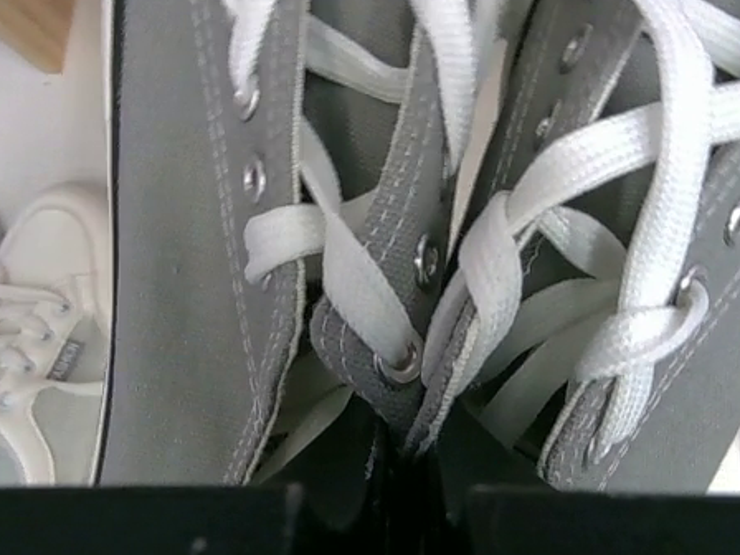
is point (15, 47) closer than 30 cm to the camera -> No
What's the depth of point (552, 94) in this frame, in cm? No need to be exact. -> 12 cm
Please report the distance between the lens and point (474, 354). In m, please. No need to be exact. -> 0.11 m
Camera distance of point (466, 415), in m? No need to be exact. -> 0.11 m
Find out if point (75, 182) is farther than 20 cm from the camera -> Yes
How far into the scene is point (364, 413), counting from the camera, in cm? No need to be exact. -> 11 cm
